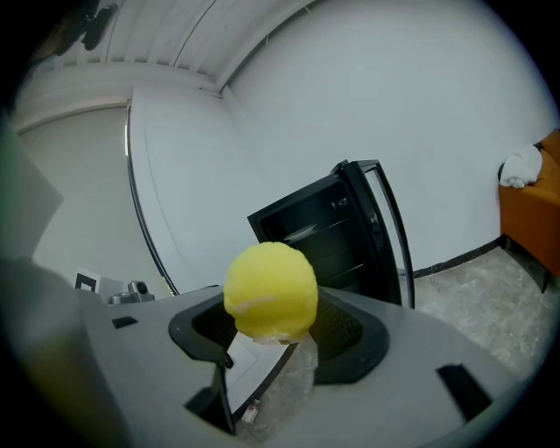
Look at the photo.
1. At what distance from the camera does the surface at <298, 163> appear? Answer in centimetres. Leave out the unit.
107.4
2. How far away from the viewer does the surface at <177, 252> sit? Answer in centimetres. Leave out the unit.
56.7
3. depth of the corn seen at <270, 293>
Answer in centimetres. Leave out the unit.
6.5
4. Which one's further back, the surface at <361, 206> or the surface at <240, 141>?
surface at <240, 141>
5. Looking at this photo, what's the depth of the fridge seen at <337, 231>? Answer in centimetres. Leave out the unit.
69.3
6. Does the camera see the surface at <179, 229> at a greater distance than the surface at <244, 109>?
nope
7. Tell me the distance between the corn seen at <270, 293> and the surface at <361, 206>. Answer in centimetres. Leave out the unit.
40.6
8. Tell me how far into the scene the surface at <380, 185> sits, measured from the camera. Answer in centimetres. Leave out the unit.
55.9
